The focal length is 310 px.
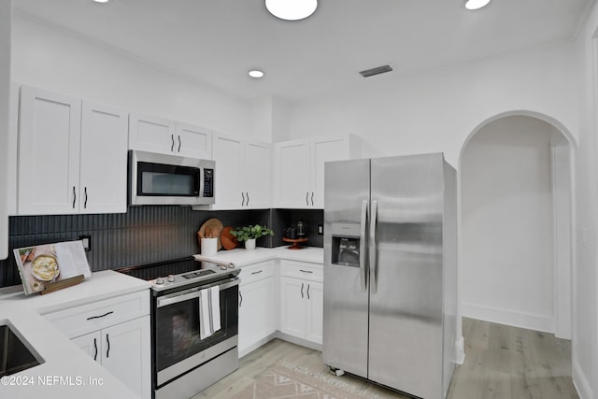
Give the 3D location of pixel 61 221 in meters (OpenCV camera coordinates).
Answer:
(-1.74, 0.16, 2.27)

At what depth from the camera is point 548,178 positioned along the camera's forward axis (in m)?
3.56

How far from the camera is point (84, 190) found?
2141mm

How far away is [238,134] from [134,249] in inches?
70.9

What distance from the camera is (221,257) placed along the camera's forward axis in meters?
3.09

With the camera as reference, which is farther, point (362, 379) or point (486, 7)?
point (362, 379)

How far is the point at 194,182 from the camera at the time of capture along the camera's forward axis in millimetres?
2846

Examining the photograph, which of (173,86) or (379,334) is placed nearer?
(379,334)

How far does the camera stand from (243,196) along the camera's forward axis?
335 cm

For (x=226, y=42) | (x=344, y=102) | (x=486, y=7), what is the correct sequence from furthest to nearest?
(x=344, y=102), (x=226, y=42), (x=486, y=7)

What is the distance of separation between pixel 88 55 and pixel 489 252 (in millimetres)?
4664

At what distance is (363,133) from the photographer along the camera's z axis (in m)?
3.51

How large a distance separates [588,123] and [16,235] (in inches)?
157

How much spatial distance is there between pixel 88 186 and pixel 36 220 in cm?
44

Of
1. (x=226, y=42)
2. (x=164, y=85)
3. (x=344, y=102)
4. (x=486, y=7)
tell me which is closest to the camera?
(x=486, y=7)

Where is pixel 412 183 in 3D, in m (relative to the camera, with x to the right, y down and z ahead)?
(0.84, -0.12, 2.29)

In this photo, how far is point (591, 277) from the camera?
6.79 ft

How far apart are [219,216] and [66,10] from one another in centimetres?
212

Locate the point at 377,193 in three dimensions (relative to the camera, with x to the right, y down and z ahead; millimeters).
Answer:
(612, -44, 2438)

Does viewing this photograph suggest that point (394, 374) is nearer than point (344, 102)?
Yes

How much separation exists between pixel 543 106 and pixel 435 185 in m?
1.30

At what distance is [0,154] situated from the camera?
28.2 inches

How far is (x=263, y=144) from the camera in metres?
3.61
